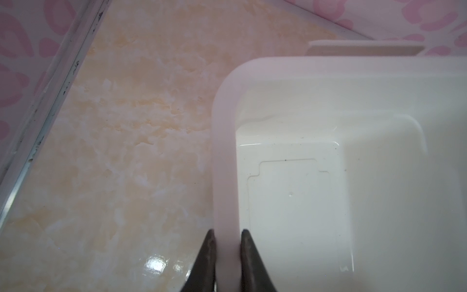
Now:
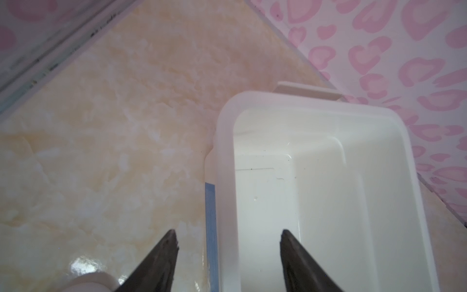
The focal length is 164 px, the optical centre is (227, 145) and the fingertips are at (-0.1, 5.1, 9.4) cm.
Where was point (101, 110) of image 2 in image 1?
[86, 172]
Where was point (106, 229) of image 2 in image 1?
[120, 285]
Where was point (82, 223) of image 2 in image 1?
[98, 284]
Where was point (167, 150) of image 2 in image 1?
[158, 192]
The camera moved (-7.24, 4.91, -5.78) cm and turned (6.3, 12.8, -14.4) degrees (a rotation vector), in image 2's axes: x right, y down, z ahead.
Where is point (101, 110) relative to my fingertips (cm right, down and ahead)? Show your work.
In image 1: (86, 172)
Lens distortion: small
Corrected for the turn = (86, 172) rotated by (-6.3, -12.8, 14.4) degrees = (-3, 148)
Parallax in x = -3 - 101 = -104 px
Pixels from centre = -3 - 227 = -230 px
Depth = (focal length · move right - pixels from centre · move ahead) / parallax = (164 · (-7.24) - (-230) · (-5.78)) / (-104) = (-1187.36 - 1329.4) / (-104) = -2516.76 / (-104) = 24.2 cm
Right of the camera ≈ -18.7 cm
Down from the camera ≈ -4.8 cm
From the fingertips = (right, down, depth) - fingertips = (-18.7, -4.8, 24.2) - (-0.1, 5.1, 9.4) = (-18.6, -9.9, 14.8) cm
Would closing now pinch that exact spot? no
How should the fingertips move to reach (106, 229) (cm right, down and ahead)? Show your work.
In image 1: (120, 285)
Lens distortion: small
Corrected for the turn = (120, 285) rotated by (-6.3, -12.8, 14.4) degrees = (-12, 312)
Parallax in x = -12 - 106 = -118 px
Pixels from centre = -12 - 227 = -239 px
Depth = (focal length · move right - pixels from centre · move ahead) / parallax = (164 · (-7.24) - (-239) · (-5.78)) / (-118) = (-1187.36 - 1381.42) / (-118) = -2568.78 / (-118) = 21.8 cm
Right of the camera ≈ -16.1 cm
Down from the camera ≈ 10.5 cm
From the fingertips = (right, down, depth) - fingertips = (-16.1, 10.5, 21.8) - (-0.1, 5.1, 9.4) = (-16.0, 5.4, 12.4) cm
Would closing now pinch that exact spot? no
